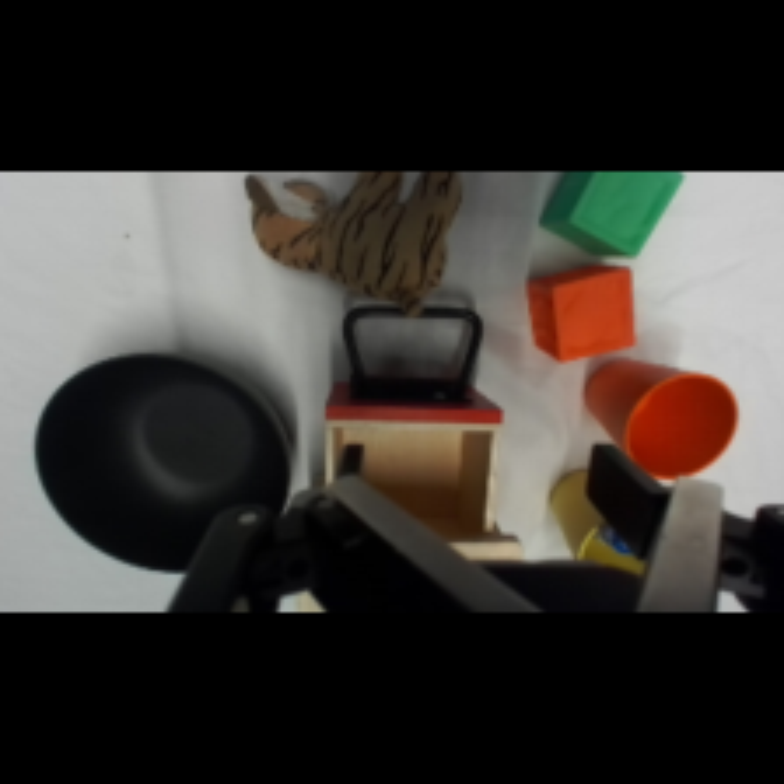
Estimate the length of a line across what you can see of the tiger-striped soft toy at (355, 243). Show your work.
Actual span ≈ 12.3 cm
Opposite edges: (260, 243), (446, 243)
Span in the image = 446 − 260 = 186 px
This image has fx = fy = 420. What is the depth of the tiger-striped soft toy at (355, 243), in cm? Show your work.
Depth = focal length × actual span ÷ span in the image = 420 × 12.3 ÷ 186 = 27.8 cm
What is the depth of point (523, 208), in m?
0.327
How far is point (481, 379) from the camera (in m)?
0.367
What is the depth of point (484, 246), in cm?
33.4
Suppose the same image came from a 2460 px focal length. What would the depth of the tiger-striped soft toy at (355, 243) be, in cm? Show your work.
Depth = focal length × actual span ÷ span in the image = 2460 × 12.3 ÷ 186 = 162.7 cm
